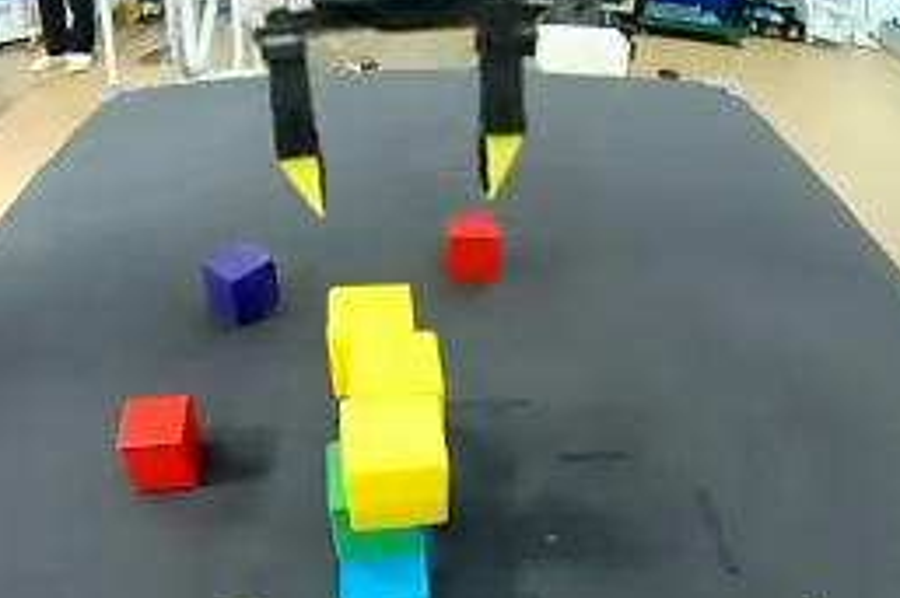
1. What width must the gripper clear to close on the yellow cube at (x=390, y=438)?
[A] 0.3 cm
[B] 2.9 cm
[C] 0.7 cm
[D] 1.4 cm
B
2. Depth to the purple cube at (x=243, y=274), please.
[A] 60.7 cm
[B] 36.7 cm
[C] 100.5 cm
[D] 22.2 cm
B
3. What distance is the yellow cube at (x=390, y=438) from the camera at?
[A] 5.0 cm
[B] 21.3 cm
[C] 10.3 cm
B
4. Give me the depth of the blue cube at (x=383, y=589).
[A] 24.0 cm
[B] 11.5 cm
A
